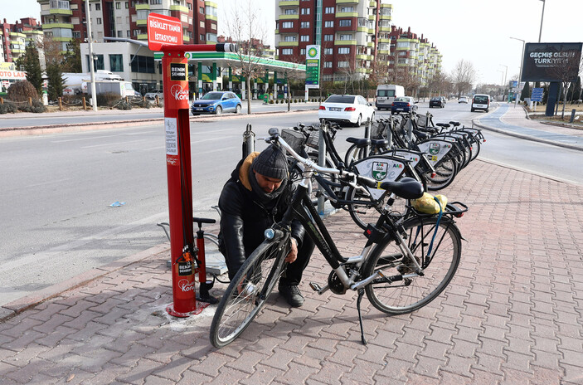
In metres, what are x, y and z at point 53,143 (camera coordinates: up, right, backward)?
(1.46, -7.17, -13.43)

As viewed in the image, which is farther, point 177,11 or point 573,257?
point 177,11

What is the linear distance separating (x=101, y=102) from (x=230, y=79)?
2882 centimetres

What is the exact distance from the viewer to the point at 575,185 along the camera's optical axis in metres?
8.95

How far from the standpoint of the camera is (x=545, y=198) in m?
7.66

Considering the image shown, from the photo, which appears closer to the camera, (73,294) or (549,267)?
(73,294)

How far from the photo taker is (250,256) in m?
2.79

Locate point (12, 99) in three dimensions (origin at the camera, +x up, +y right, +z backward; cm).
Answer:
(639, -1907, -3052)

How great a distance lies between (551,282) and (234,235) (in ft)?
10.0

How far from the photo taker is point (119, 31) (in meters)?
71.0

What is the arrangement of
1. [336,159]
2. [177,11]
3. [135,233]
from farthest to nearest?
[177,11] → [336,159] → [135,233]

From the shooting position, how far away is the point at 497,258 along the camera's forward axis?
15.6 ft

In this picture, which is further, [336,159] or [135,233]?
[336,159]

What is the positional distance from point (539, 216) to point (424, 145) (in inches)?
102

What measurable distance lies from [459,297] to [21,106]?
3193cm

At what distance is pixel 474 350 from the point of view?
3.01 meters

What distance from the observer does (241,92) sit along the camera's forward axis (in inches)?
2446

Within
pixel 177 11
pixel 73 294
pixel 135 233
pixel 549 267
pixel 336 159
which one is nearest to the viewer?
pixel 73 294

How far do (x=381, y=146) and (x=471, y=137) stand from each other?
4156 mm

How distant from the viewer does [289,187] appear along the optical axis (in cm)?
315

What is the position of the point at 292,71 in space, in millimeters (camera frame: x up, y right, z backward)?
(18338, 126, -67750)

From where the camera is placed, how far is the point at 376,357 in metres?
2.91

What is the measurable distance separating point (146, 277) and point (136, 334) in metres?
0.96
